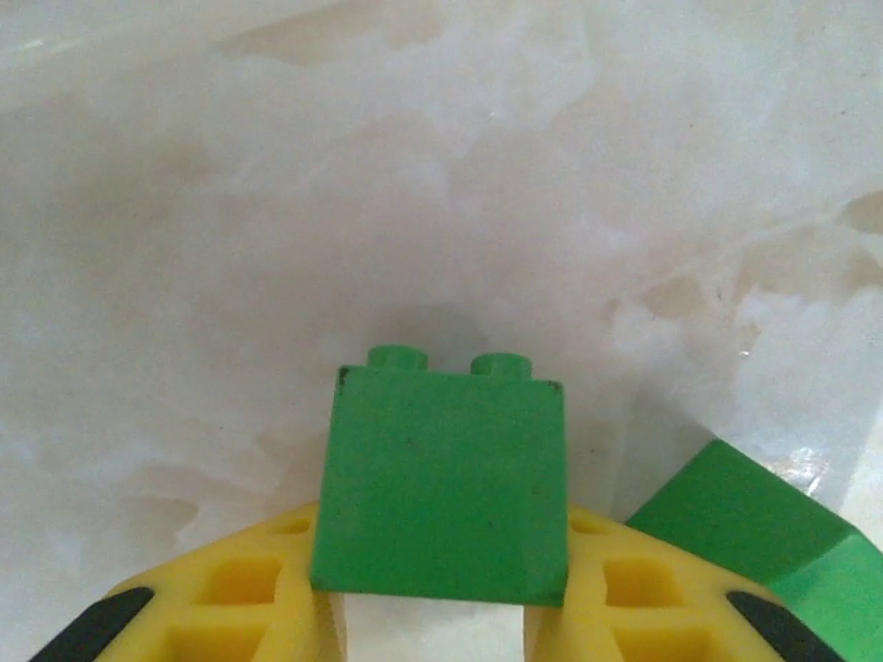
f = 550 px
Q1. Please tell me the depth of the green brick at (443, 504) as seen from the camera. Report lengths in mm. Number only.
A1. 68

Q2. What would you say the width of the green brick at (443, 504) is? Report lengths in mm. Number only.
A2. 31

